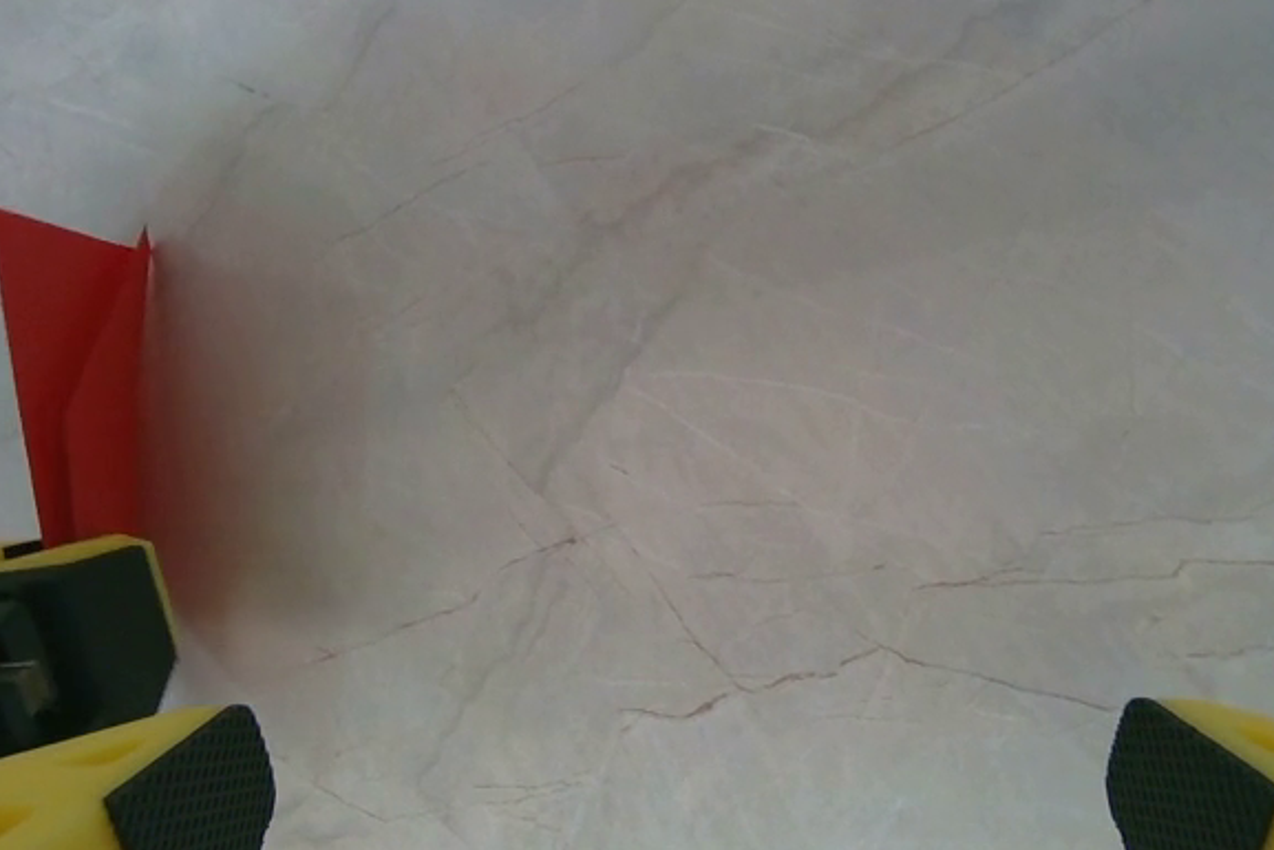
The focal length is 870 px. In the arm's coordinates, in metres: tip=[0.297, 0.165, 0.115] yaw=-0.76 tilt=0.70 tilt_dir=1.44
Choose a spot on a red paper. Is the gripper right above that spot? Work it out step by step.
Red paper: at (73, 285)
Where the gripper would land: (906, 621)
Gap right in the image ≈ -0.273 m
Gap up in the image ≈ 0.102 m
Image right, in the arm's axes = (cos(yaw), sin(yaw)) = (cos(-0.76), sin(-0.76)) = (0.725, -0.689)
Image up, in the arm's axes = (-sin(yaw), cos(yaw)) = (0.689, 0.725)
Move = gap right · image right + gap up · image up = -0.273 · (0.725, -0.689) + 0.102 · (0.689, 0.725) = (-0.128, 0.262) m
Target = tip + move = (0.297, 0.165) + (-0.128, 0.262) = (0.169, 0.427) m
Length of the move = √((-0.128)² + 0.262²) = 0.292 m
Lined up (within 0.02 m)? 0.292 ≥ 0.02, so no
